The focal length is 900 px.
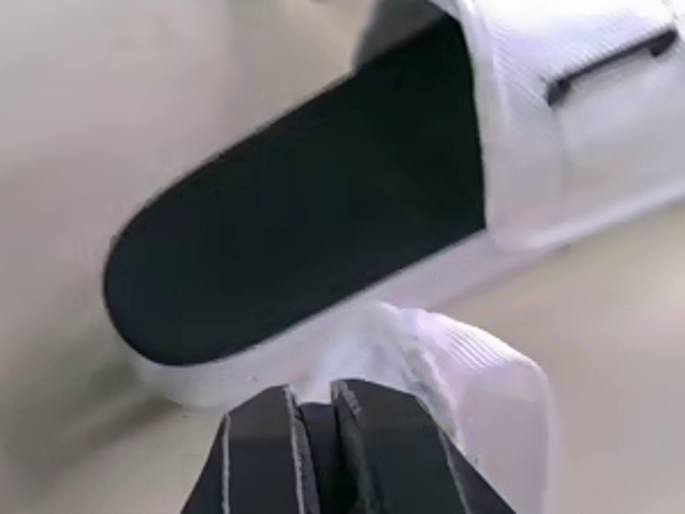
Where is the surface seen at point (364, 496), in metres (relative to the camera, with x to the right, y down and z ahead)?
(0.002, 0.020, 0.073)

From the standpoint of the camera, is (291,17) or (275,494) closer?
(275,494)

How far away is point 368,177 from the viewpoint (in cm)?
27.6

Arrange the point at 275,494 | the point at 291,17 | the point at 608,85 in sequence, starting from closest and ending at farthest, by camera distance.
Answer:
the point at 275,494, the point at 608,85, the point at 291,17

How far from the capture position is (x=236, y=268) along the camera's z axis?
0.878ft

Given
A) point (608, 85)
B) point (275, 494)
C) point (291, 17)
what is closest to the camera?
point (275, 494)

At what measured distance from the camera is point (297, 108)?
0.991ft

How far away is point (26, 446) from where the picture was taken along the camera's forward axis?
0.896 ft

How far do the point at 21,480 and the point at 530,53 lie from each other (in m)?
0.192

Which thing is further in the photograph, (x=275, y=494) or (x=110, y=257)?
(x=110, y=257)

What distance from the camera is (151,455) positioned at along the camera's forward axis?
0.260 metres

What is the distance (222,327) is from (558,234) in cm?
9.9

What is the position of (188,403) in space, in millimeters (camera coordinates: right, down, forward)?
(-47, 45, 266)

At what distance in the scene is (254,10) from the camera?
15.29 inches

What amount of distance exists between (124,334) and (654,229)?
0.159 m

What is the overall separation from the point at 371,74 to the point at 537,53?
0.255ft

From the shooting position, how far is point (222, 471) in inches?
2.95

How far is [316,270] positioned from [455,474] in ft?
0.610

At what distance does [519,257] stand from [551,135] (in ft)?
0.128

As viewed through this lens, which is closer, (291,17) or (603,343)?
(603,343)

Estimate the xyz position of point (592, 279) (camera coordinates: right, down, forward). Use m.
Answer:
(0.071, 0.007, 0.263)

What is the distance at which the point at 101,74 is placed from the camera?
38.9cm

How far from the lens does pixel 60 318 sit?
30.4 cm
